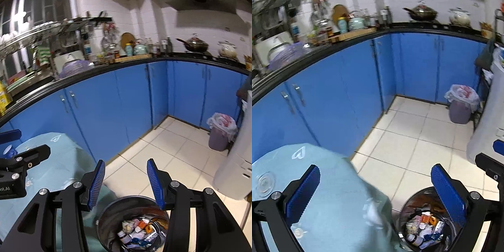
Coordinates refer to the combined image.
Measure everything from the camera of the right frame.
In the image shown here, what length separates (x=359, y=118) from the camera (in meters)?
1.014

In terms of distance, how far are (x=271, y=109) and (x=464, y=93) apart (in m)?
1.340

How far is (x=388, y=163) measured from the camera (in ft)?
3.201

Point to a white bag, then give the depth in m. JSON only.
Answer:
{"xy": [454, 94], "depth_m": 1.019}

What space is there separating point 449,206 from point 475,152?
0.984 m

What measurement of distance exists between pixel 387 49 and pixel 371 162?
0.974 meters

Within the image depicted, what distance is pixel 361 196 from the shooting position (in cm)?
24.8

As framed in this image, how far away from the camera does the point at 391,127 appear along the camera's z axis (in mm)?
1254

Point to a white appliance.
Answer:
[496,124]

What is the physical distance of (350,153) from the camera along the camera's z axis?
1.003 m

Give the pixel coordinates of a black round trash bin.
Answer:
[405, 212]

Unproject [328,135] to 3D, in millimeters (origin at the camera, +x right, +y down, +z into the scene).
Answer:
(-279, 52, 755)

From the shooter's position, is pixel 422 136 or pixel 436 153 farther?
pixel 422 136

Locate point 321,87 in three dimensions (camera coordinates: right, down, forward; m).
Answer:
(-0.275, -0.191, 0.631)

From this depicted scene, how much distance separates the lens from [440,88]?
1273mm

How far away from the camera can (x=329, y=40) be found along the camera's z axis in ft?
2.293

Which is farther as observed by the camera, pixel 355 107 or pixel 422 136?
pixel 422 136

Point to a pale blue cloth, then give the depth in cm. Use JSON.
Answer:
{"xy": [330, 210], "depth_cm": 22.9}

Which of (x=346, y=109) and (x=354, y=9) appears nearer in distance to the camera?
(x=346, y=109)

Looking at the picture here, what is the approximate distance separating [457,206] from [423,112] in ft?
4.485

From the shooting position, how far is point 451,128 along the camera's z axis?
1141mm
